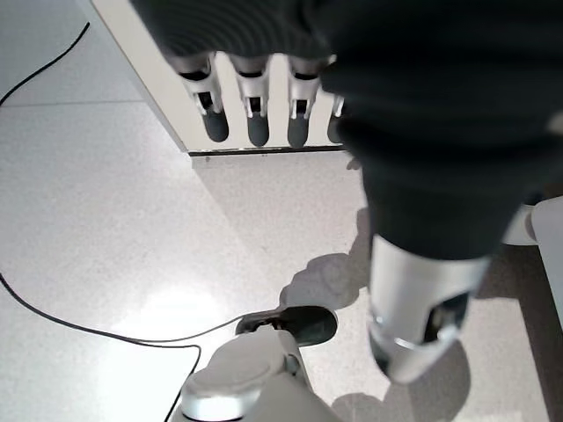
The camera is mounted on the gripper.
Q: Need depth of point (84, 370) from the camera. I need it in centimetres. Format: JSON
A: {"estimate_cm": 51.4}
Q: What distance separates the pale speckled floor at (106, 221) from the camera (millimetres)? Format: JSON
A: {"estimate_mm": 597}
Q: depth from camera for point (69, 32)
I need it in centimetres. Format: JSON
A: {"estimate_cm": 74.6}
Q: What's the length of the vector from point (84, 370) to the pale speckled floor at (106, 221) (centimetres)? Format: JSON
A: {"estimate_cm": 29.6}
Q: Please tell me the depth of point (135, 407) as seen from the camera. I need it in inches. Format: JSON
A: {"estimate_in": 19.4}
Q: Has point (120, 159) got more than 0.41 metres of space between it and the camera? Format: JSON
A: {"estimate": true}
